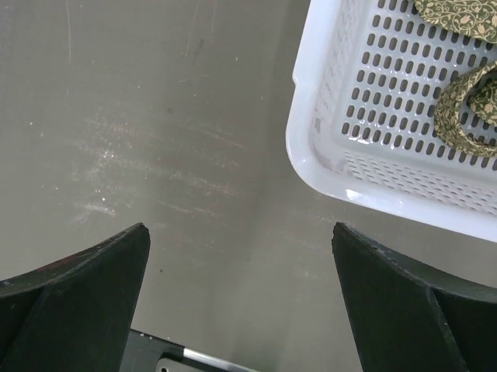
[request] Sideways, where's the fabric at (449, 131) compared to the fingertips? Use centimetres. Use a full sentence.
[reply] To line the gripper up with the fabric at (449, 131), it needs to move 16.9 cm to the right.
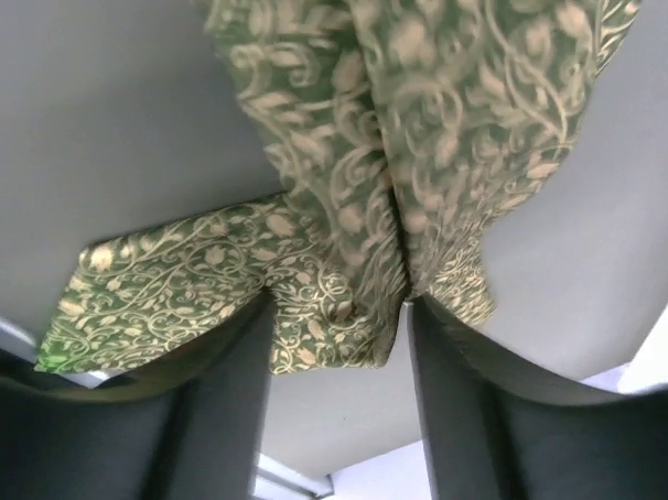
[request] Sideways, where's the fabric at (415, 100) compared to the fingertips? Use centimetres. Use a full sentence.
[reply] To line the gripper up with the fabric at (415, 100), it needs to move 1.6 cm to the right.
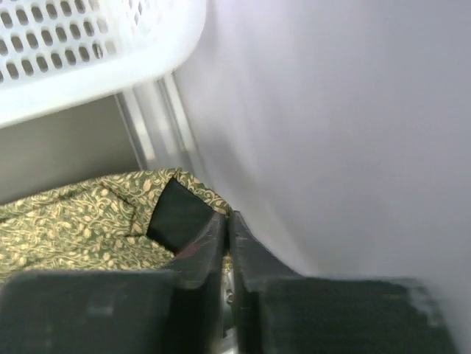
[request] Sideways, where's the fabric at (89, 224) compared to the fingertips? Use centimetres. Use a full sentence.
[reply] To line the gripper up with the fabric at (89, 224), it needs to move 10.9 cm to the left.
